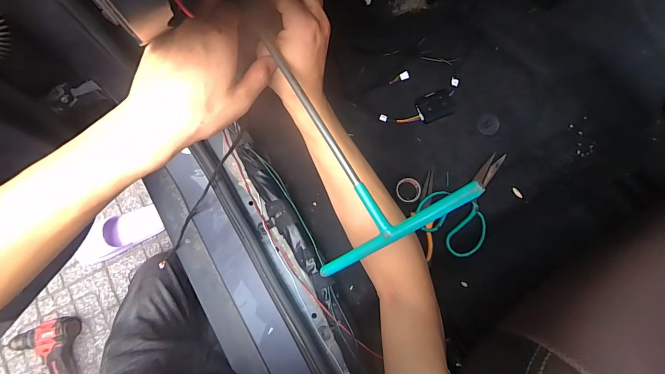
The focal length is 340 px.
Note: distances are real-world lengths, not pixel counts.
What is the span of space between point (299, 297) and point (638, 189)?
0.550m

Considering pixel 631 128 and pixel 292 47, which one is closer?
pixel 292 47

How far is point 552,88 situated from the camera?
653 mm

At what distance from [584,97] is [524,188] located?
21.9cm

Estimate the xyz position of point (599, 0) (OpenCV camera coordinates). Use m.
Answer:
(0.487, -0.340, 0.614)

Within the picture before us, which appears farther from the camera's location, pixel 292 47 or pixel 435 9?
pixel 435 9

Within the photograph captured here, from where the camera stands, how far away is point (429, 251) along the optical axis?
56.3 centimetres

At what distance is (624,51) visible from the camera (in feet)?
1.957

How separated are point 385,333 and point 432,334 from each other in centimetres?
4.8

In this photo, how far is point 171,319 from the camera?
0.711 meters

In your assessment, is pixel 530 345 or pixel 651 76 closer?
pixel 530 345

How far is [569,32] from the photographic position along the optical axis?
63.7 cm

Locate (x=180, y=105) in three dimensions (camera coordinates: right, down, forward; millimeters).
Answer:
(-113, -60, 251)

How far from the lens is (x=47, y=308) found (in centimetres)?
90.7

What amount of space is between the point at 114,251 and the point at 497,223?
94.7 cm

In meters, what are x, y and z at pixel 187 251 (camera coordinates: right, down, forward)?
(-0.275, 0.122, 0.640)

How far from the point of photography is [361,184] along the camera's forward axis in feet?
0.963

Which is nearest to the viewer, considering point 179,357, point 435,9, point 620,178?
point 620,178

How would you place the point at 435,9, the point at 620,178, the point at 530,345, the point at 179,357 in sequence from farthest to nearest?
the point at 435,9 → the point at 179,357 → the point at 620,178 → the point at 530,345

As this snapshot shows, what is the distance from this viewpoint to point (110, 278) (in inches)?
36.32

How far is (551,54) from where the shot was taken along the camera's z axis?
65.2cm

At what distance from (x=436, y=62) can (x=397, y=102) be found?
10.8 cm

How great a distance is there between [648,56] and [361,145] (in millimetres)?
509
